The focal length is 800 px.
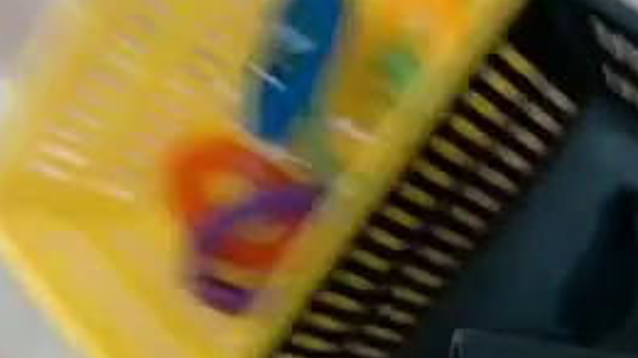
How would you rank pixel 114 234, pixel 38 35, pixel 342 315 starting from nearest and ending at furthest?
1. pixel 342 315
2. pixel 114 234
3. pixel 38 35

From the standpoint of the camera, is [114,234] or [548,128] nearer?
[548,128]

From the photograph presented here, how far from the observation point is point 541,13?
0.187m

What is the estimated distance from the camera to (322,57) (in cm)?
24.3

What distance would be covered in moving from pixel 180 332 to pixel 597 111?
0.141 m

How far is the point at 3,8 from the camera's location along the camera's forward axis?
36.9cm

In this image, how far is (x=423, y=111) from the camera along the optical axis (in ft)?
0.619

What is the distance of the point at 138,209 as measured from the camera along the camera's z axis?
296 mm

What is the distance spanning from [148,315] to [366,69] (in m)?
0.100

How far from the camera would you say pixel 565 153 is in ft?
0.733

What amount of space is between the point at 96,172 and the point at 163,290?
4.8cm

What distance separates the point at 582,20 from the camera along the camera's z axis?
0.186m

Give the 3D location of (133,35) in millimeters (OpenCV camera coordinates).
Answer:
(-55, -43, 268)

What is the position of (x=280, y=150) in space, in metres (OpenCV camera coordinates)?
(-0.011, -0.008, 0.266)

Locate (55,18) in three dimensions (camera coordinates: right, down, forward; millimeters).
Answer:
(-102, -62, 351)

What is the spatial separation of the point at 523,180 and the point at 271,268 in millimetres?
88

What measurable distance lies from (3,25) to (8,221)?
0.437 ft

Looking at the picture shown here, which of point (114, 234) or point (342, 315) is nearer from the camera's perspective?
point (342, 315)

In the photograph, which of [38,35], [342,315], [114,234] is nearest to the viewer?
[342,315]

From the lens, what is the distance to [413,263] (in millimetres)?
220

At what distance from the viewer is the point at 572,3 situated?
181 millimetres

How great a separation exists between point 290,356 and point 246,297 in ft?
0.186
